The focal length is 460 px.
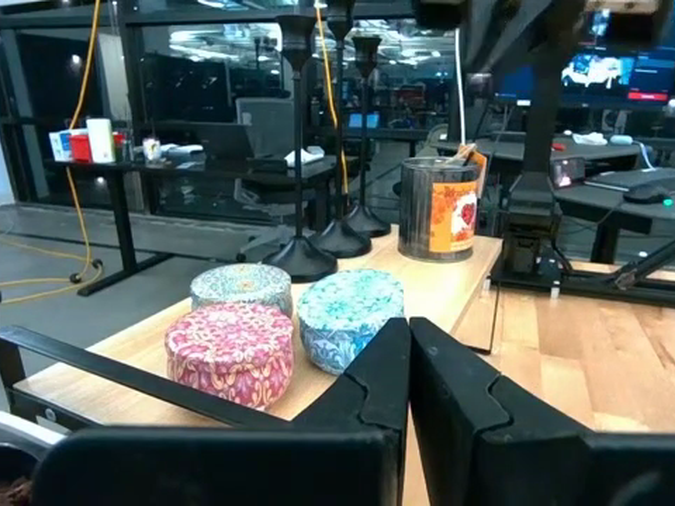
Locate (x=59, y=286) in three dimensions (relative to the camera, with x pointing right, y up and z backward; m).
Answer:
(-1.623, -0.195, -2.743)

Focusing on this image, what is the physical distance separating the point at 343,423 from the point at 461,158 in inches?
16.22

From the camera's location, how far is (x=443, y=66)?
3349 mm

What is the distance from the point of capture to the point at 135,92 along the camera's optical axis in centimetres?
376.3

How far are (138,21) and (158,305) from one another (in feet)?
8.026

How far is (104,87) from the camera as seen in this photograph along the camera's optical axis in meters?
3.742

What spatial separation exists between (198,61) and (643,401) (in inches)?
152.17

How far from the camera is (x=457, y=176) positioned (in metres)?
0.411

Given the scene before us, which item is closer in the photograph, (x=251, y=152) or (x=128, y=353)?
(x=128, y=353)

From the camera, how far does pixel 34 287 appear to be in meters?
2.722

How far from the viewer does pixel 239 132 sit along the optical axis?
7.803 ft

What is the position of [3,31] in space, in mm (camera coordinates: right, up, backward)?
(-2664, 1771, -3783)

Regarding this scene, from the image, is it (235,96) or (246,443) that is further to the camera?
(235,96)

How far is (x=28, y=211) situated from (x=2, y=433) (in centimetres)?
465.7

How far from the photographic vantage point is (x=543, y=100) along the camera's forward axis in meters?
0.647

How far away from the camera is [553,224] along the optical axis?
0.700 m

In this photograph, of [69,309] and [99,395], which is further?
[69,309]

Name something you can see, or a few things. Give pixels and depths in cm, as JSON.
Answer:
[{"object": "orange-labelled can", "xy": [440, 208], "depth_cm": 41.7}]
